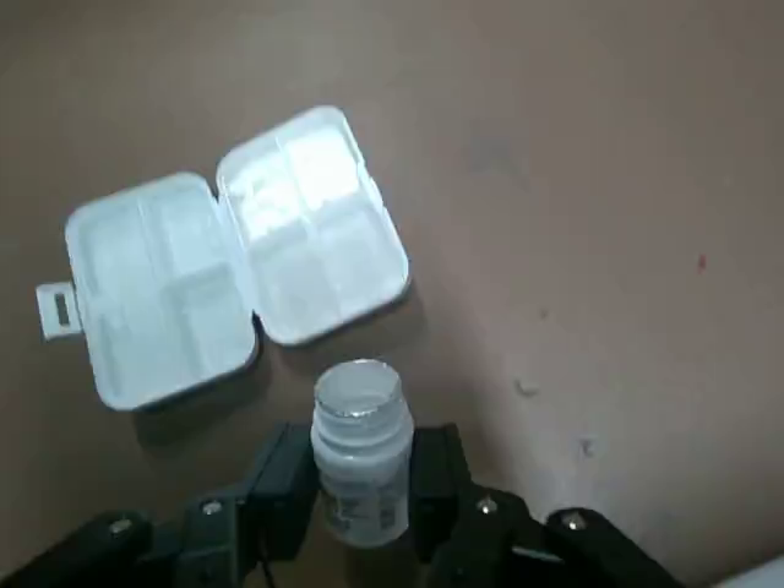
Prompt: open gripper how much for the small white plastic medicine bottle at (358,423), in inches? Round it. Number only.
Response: 1

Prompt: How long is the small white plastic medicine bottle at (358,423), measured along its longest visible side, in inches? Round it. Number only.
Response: 2

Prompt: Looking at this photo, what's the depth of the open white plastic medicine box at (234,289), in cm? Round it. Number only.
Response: 23

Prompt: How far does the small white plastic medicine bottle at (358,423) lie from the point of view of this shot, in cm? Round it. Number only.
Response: 12

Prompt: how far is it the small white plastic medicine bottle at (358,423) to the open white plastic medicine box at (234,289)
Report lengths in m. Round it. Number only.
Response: 0.13

